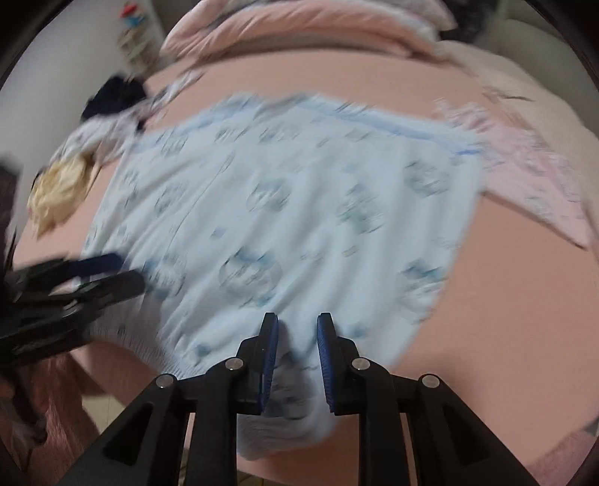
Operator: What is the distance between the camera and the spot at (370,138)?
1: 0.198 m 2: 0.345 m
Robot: 1
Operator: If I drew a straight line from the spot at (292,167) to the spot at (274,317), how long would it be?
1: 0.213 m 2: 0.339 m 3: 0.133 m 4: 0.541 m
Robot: 3
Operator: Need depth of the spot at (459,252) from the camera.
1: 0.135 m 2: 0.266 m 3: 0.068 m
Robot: 1
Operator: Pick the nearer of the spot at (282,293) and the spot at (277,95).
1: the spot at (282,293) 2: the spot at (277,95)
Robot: 1
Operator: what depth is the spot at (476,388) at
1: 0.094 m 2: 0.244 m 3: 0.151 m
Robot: 1
